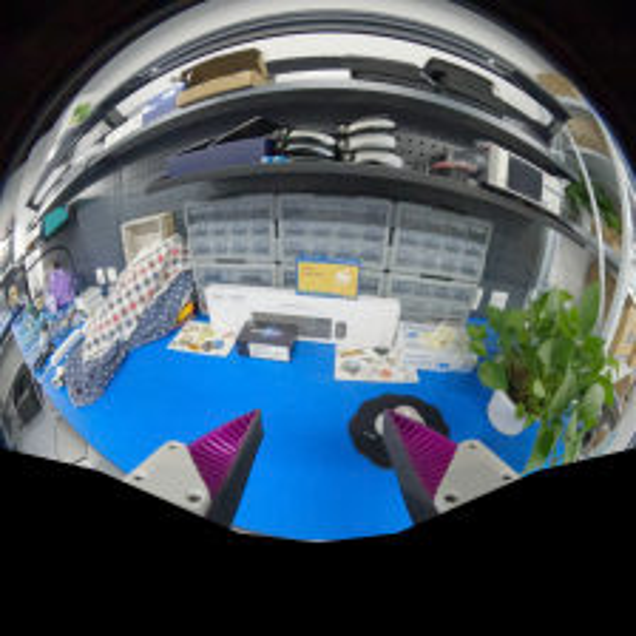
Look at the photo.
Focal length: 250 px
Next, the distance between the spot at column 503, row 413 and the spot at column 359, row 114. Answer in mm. Close to 865 mm.
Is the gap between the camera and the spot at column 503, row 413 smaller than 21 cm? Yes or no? no
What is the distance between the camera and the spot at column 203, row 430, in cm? Around 43.0 cm.
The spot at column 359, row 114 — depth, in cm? I'd estimate 54.3 cm.
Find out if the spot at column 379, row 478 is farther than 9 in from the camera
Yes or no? yes
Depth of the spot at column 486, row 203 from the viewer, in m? Somewhere near 0.614 m.
